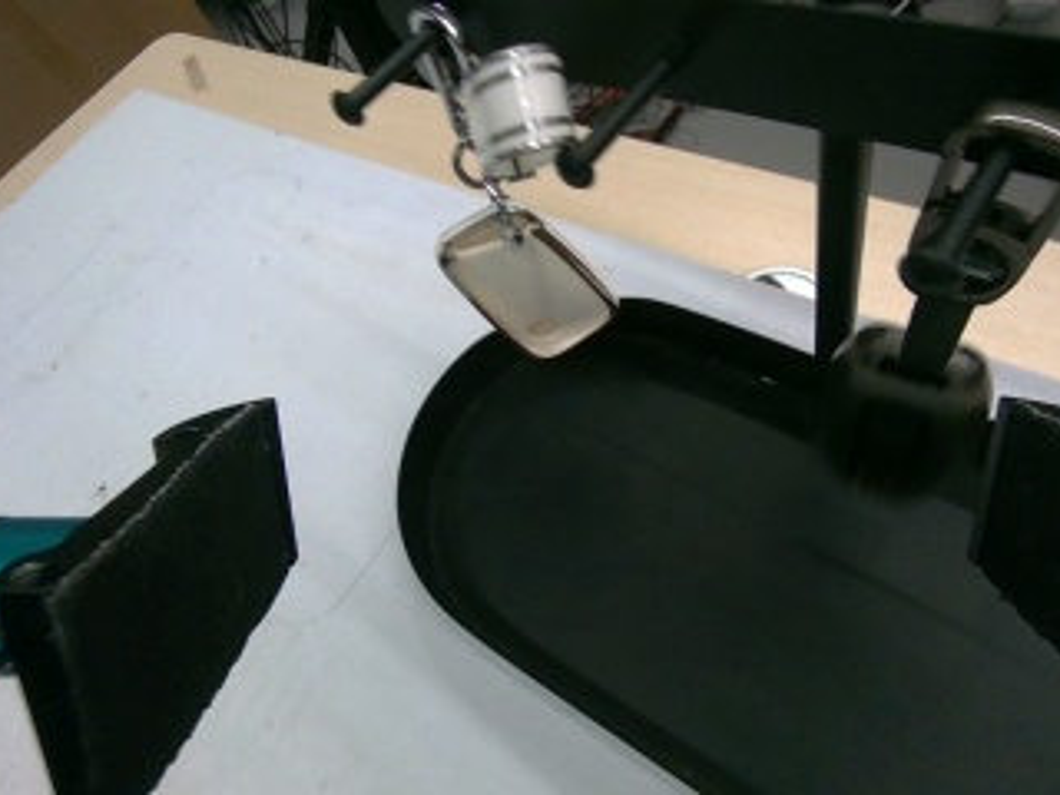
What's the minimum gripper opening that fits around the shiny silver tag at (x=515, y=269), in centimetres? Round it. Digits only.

4

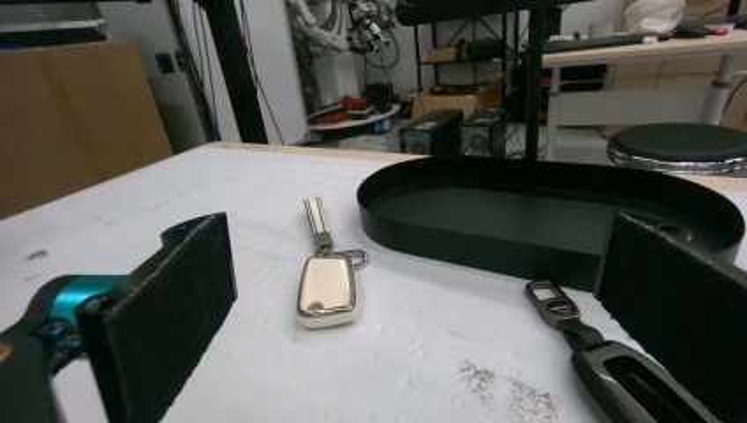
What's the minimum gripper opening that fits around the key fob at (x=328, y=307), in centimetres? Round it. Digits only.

4

